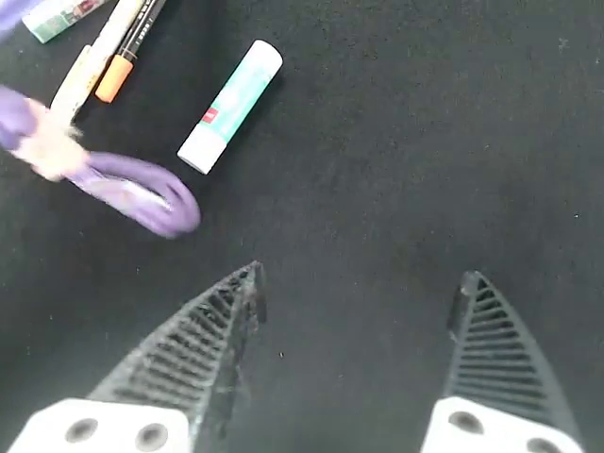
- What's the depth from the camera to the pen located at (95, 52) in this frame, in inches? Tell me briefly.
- The depth of the pen located at (95, 52) is 9.4 inches.
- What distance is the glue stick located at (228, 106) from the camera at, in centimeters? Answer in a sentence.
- The distance between the lens and the glue stick located at (228, 106) is 23.3 centimeters.
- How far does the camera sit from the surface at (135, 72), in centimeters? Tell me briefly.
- The surface at (135, 72) is at a depth of 25.2 centimeters.
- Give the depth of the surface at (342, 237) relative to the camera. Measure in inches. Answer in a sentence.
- Along the camera's viewing axis, the surface at (342, 237) is 10.2 inches out.
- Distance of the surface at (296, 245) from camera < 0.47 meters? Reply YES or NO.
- YES
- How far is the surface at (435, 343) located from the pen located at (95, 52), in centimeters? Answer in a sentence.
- In the real scene, the surface at (435, 343) and the pen located at (95, 52) are separated by 26.0 centimeters, point to point.
